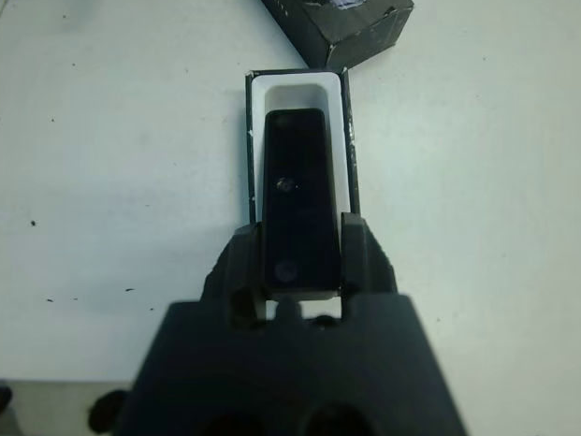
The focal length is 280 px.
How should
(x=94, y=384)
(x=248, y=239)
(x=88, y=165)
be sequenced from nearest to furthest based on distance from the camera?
(x=248, y=239) < (x=94, y=384) < (x=88, y=165)

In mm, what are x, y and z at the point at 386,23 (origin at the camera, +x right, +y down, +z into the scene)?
(49, -98, 145)

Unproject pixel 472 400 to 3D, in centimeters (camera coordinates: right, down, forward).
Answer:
(9.1, 9.1, 13.0)

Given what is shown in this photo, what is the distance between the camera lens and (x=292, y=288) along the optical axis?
90 millimetres

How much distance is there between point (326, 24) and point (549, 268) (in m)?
0.173

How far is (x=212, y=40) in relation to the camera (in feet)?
0.530

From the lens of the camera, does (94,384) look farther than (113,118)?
No

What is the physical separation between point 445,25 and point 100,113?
205mm

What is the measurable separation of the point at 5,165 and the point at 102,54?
77 mm

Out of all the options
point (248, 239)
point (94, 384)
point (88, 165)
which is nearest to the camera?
point (248, 239)

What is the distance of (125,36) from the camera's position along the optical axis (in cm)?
16.0

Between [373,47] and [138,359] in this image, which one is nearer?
[138,359]

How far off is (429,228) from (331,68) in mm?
95

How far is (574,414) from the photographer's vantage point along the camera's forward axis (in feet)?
0.429

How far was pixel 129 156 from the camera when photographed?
14.5 cm

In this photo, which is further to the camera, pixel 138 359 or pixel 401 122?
pixel 401 122

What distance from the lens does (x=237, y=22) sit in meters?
0.165

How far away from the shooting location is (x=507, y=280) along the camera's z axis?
143 mm

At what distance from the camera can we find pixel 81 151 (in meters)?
0.145

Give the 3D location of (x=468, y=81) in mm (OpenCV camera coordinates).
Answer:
(105, -80, 166)

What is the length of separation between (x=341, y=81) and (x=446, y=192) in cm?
8.1

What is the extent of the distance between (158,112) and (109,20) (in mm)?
65

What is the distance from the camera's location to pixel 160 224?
0.456ft
